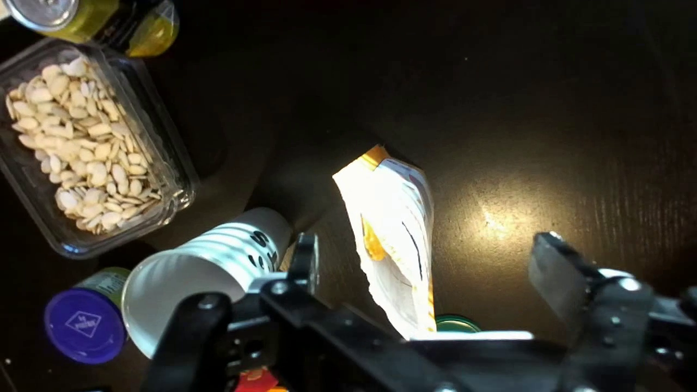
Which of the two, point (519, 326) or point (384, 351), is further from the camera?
point (519, 326)

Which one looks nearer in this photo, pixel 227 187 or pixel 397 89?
pixel 397 89

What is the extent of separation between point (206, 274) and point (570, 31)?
0.394 meters

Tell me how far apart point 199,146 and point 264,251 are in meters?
0.159

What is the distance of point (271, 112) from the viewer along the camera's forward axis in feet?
1.348

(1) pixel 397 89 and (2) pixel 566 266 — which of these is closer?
(2) pixel 566 266

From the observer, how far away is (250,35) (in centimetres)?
39.4

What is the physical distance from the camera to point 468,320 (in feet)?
1.469

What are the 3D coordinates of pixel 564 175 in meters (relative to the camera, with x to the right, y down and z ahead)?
(0.213, -0.023, 0.397)

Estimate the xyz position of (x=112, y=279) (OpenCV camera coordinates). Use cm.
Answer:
(-26.6, 9.0, 44.7)

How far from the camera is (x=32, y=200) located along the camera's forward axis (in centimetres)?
39.4

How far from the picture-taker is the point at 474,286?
0.437 metres

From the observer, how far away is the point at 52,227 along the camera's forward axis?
15.70 inches

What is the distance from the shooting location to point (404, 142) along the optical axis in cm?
40.5

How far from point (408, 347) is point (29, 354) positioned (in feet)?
2.094

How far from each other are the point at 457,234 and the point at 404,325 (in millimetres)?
175

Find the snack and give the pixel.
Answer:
[373,243]

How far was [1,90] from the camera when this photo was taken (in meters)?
0.386
